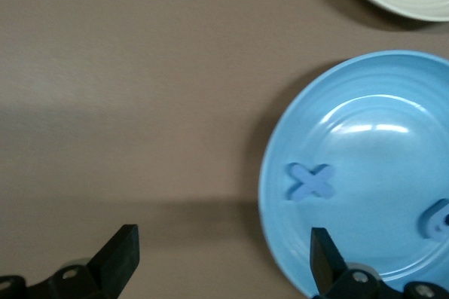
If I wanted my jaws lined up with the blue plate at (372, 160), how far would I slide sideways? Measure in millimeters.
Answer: Roughly 112 millimeters right.
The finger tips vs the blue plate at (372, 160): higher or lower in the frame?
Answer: In the frame, the finger tips appear lower than the blue plate at (372, 160).
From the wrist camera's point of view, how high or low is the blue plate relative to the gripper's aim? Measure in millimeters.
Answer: You need 32 millimeters up.
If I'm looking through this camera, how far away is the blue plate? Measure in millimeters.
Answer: Looks like 230 millimeters.
